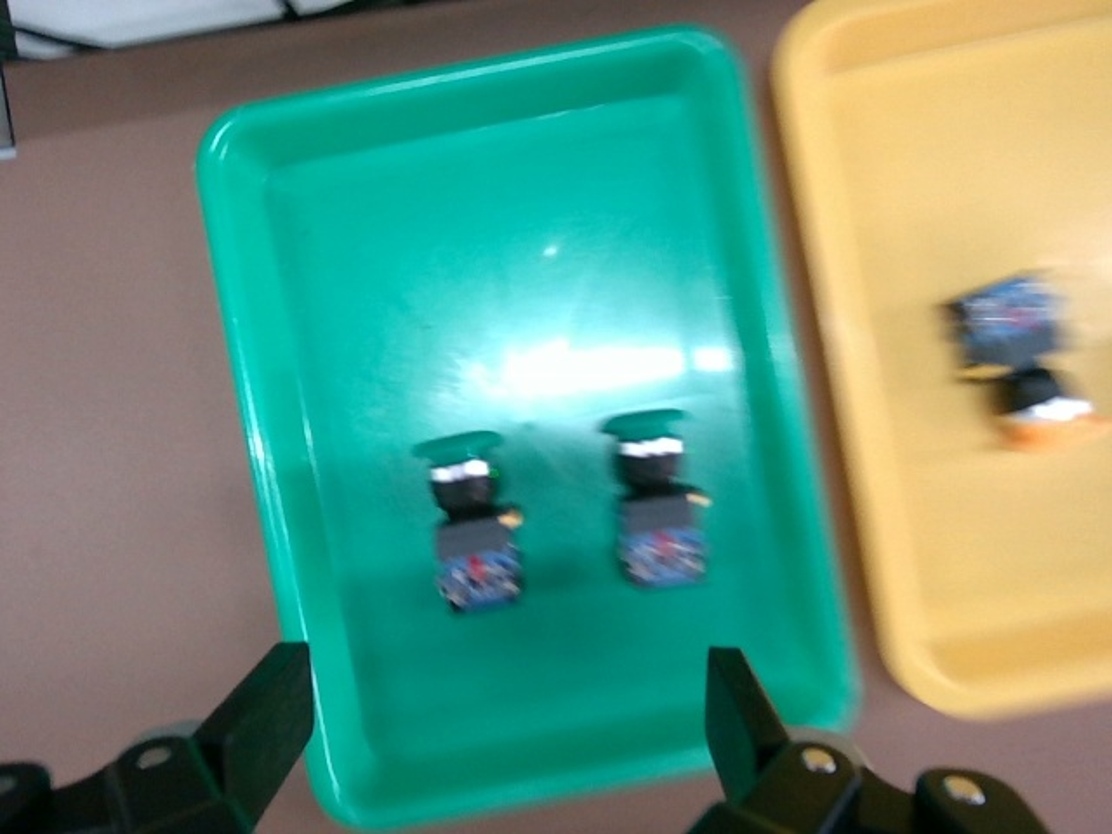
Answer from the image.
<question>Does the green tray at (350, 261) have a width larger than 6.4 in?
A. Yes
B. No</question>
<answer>A</answer>
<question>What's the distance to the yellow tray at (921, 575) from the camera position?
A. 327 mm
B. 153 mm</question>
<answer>A</answer>
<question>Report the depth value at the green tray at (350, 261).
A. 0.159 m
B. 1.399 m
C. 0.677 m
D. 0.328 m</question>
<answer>D</answer>
